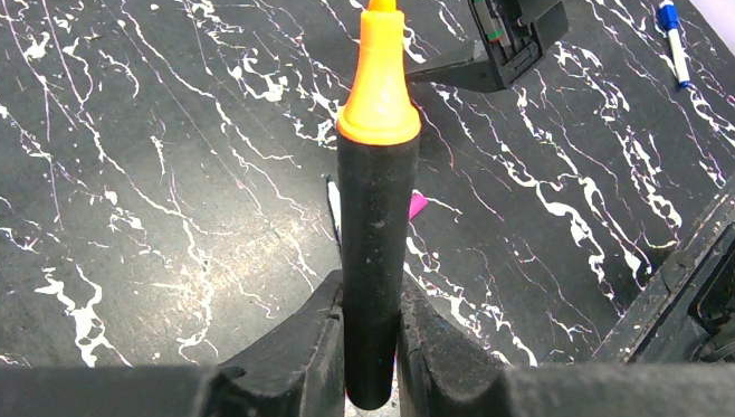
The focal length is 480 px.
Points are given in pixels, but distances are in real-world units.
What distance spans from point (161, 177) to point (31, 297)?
100mm

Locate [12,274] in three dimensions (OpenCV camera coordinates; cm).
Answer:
(-19.9, 3.7, 27.2)

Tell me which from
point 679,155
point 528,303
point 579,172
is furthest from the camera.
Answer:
point 679,155

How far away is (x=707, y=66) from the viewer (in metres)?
0.557

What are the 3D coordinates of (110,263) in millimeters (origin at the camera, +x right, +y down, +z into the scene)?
(-154, 33, 290)

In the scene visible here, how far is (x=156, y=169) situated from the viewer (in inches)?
12.47

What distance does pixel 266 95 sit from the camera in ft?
1.178

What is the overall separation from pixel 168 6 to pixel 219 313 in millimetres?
226

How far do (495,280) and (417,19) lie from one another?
23.7 centimetres

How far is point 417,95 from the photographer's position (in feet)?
1.328

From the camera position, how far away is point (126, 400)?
3.3 centimetres

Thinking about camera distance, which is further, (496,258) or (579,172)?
(579,172)

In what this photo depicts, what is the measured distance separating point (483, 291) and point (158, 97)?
10.66 inches

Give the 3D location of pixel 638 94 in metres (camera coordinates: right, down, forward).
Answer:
(0.284, -0.119, 0.500)

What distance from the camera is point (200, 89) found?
1.128 feet

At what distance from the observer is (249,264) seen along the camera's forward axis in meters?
0.316

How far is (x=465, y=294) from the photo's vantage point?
0.360m

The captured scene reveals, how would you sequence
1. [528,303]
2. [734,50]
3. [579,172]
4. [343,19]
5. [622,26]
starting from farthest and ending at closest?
[734,50] → [622,26] → [579,172] → [343,19] → [528,303]

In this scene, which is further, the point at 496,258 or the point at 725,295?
the point at 725,295

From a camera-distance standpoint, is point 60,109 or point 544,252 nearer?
point 60,109

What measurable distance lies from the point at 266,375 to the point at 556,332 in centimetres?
35.3

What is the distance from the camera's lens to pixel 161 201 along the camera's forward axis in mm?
311

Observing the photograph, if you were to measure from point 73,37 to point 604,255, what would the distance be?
442 millimetres
